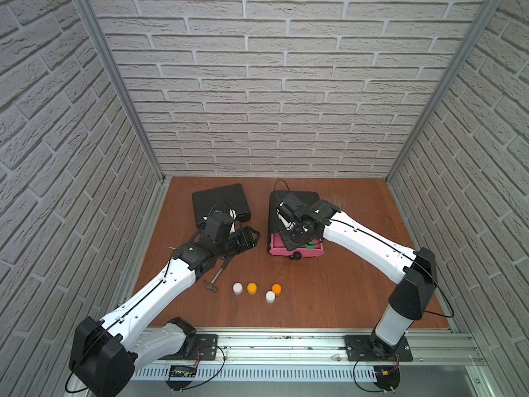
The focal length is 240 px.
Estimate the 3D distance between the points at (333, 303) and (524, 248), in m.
0.537
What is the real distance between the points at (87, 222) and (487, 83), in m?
1.294
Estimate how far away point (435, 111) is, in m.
0.941
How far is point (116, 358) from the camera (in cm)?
38.0
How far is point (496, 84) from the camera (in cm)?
69.0
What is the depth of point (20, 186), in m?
0.535
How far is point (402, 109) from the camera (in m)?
0.979
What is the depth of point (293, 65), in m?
0.848
